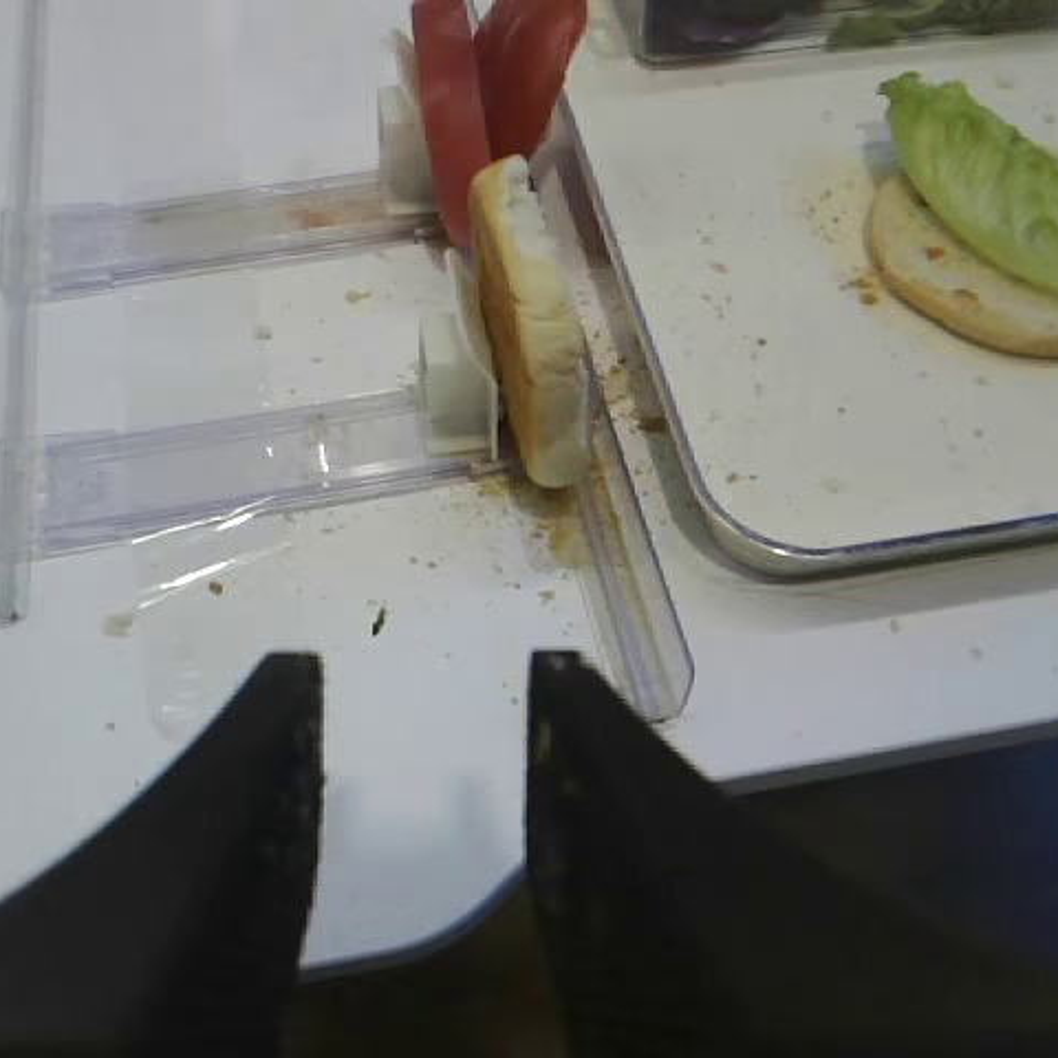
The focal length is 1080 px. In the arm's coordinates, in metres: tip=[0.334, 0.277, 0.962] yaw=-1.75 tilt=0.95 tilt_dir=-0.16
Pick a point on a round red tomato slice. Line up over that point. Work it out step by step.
Round red tomato slice: pixel (450, 89)
Where the gripper would land: (437, 973)
Offset right in the image ≈ 0.010 m
Offset up in the image ≈ 0.227 m
Image right, in the arm's axes = (cos(yaw), sin(yaw)) = (cos(-1.75), sin(-1.75)) = (-0.178, -0.984)
Image up, in the arm's axes = (-sin(yaw), cos(yaw)) = (0.984, -0.178)
Move = offset right * image right + offset up * image up = 0.010 * (-0.178, -0.984) + 0.227 * (0.984, -0.178) = (0.222, -0.050) m
New position = tip + move = (0.334, 0.277) + (0.222, -0.050) = (0.556, 0.227) m
Distance to move = sqrt(0.222^2 + (-0.050)^2) = 0.228 m
Lined up before moving (within 0.02 m)? 0.228 >= 0.02, so no
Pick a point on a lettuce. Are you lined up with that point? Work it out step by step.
Lettuce: pixel (999, 188)
Where the gripper would land: (437, 973)
Offset right in the image ≈ 0.180 m
Offset up in the image ≈ 0.214 m
Image right, in the arm's axes = (cos(yaw), sin(yaw)) = (cos(-1.75), sin(-1.75)) = (-0.178, -0.984)
Image up, in the arm's axes = (-sin(yaw), cos(yaw)) = (0.984, -0.178)
Move = offset right * image right + offset up * image up = 0.180 * (-0.178, -0.984) + 0.214 * (0.984, -0.178) = (0.179, -0.215) m
New position = tip + move = (0.334, 0.277) + (0.179, -0.215) = (0.513, 0.062) m
Distance to move = sqrt(0.179^2 + (-0.215)^2) = 0.280 m
Lined up (within 0.02 m)? 0.280 >= 0.02, so no
